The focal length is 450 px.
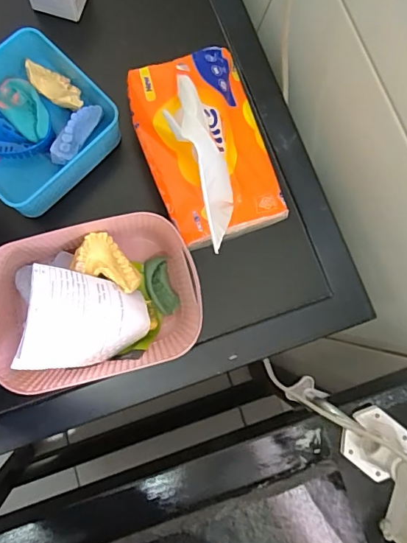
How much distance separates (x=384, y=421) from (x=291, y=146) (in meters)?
0.26

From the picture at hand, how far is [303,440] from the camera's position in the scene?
39.7 cm

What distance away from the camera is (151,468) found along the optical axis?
385 millimetres

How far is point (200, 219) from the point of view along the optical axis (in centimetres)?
39.0

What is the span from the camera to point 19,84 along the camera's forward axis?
0.40 m

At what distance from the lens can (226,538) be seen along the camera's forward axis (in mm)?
370

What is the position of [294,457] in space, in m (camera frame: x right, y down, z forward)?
(0.068, 0.139, 0.396)

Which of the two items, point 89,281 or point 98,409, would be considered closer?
point 89,281

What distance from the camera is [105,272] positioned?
38.9cm

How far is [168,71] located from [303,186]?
17.9 cm

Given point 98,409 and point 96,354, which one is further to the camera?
point 98,409

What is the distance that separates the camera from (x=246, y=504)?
378 mm

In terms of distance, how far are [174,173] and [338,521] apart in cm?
29.7

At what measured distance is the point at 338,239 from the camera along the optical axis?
1.515ft

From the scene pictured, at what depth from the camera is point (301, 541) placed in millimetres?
377

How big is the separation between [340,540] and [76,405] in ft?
0.76

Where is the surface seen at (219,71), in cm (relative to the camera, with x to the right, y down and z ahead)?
(1.4, -18.9, 39.3)

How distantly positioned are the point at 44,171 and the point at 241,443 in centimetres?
29.7

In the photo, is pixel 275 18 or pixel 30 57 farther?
pixel 275 18

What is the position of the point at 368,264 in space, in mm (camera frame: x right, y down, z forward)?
(171, -17, 505)

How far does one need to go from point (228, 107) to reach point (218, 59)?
0.05 m
